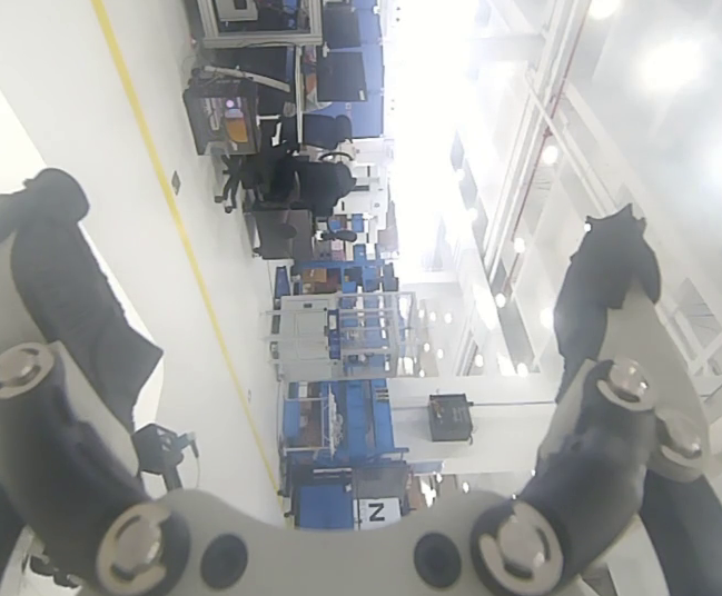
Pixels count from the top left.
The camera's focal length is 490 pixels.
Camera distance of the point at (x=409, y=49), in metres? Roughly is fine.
5.36
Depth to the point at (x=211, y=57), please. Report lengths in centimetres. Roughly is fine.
309
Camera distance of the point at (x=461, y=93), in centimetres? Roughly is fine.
619
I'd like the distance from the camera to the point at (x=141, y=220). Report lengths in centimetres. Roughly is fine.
246
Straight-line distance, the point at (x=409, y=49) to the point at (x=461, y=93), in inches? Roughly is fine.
45
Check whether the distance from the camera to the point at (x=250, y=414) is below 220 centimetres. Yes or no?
No
